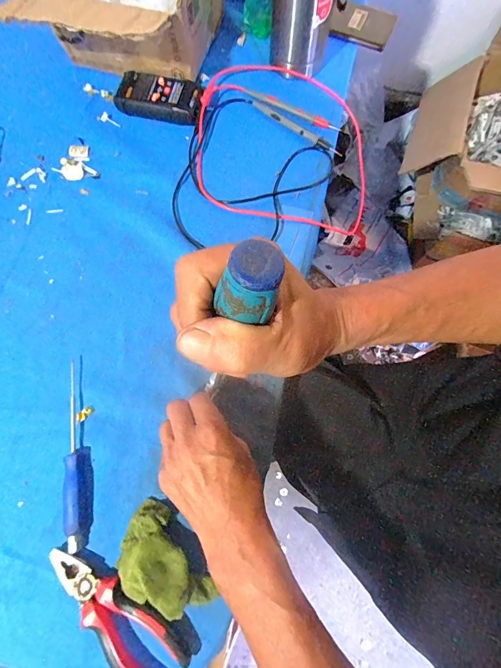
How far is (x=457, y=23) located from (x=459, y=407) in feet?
2.927

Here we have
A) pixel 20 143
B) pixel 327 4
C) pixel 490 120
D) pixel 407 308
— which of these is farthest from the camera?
pixel 490 120

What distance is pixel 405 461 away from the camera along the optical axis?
15.39 inches

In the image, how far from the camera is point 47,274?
430mm

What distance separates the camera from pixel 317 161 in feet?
1.549

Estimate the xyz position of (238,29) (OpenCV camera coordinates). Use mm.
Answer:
(-18, -464, 536)

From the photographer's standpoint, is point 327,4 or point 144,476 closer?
point 144,476

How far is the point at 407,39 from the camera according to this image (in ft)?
2.672

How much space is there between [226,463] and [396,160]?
102.8 cm

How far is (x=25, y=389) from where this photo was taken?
0.400 metres

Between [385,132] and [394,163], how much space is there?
0.100 m

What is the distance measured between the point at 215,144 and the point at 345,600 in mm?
1049

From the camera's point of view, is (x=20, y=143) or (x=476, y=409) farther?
(x=20, y=143)

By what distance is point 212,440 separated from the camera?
0.297 meters

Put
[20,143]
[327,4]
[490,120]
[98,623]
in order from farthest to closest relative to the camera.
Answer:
[490,120], [20,143], [327,4], [98,623]

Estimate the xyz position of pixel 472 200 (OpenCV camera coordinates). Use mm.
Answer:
(502, -302, 794)

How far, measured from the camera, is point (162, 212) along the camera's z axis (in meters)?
0.446

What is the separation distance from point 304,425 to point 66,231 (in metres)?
0.388

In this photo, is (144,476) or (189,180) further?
(189,180)

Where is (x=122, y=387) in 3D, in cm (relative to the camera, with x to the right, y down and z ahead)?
(-14.4, 6.0, 39.7)

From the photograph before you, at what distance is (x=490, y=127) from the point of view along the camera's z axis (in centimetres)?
82.2

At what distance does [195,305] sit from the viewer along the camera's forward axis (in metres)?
0.181

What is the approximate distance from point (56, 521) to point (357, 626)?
2.859ft
